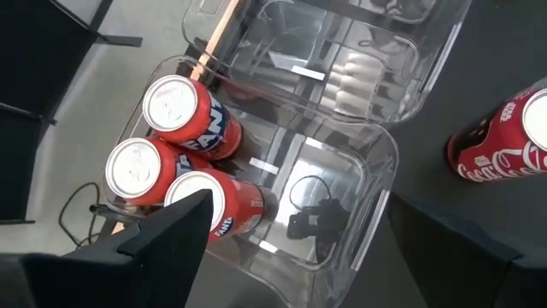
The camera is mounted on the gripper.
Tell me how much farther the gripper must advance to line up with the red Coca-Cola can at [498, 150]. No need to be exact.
around 12cm

